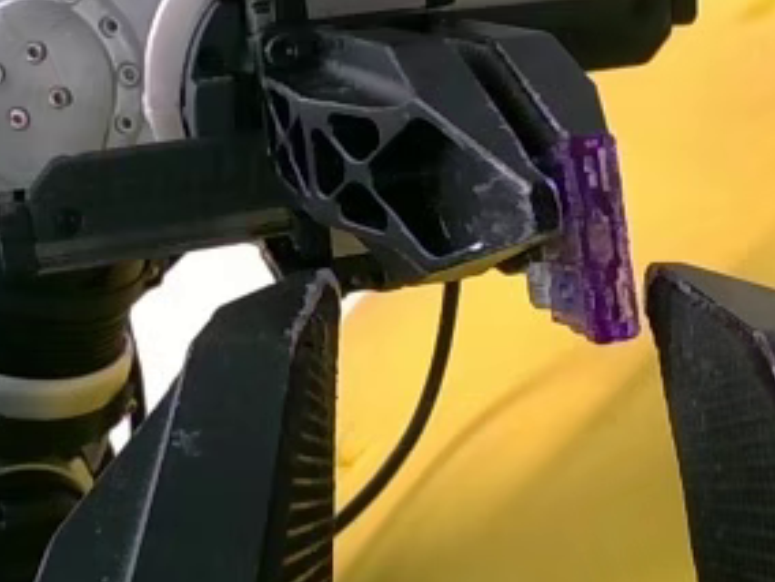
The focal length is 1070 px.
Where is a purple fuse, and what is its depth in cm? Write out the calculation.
Position in the image: (582, 282)
Opposite edges: (562, 142), (590, 339)
Size in pixels = √((590 - 562)² + (339 - 142)²) = 199 px
Actual size ≈ 1.9 cm
Depth = focal length · actual size / size in pixels = 1070 · 1.9 / 199 = 10.2 cm
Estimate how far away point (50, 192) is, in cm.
16.0
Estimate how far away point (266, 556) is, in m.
0.062
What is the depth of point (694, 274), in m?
0.092
